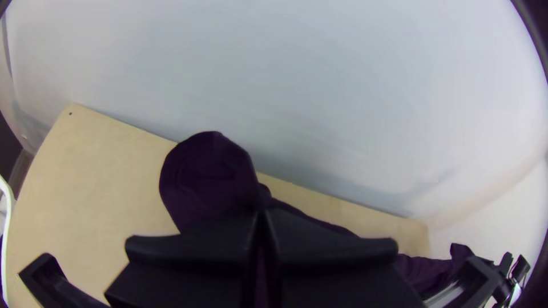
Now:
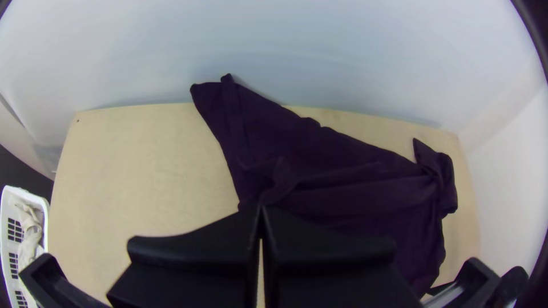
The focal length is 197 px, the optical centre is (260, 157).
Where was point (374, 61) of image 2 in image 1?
[388, 164]
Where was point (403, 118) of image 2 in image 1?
[386, 208]
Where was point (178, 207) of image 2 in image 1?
hidden
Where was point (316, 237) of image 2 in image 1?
on the gripper
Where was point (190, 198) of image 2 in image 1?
hidden
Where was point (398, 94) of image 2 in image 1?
[392, 190]
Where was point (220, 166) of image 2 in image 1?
hidden
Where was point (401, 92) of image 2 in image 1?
[395, 189]
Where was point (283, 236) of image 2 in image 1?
on the gripper
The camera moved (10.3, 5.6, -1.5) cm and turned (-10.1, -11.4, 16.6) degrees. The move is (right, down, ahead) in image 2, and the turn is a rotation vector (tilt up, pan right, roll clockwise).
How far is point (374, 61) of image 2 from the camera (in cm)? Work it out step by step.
In image 1: (388, 164)
Lens distortion: too large to triangulate
Depth ≈ 30.4 cm
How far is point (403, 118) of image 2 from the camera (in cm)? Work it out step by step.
In image 1: (386, 208)
Lens distortion: too large to triangulate
Depth ≈ 47.7 cm
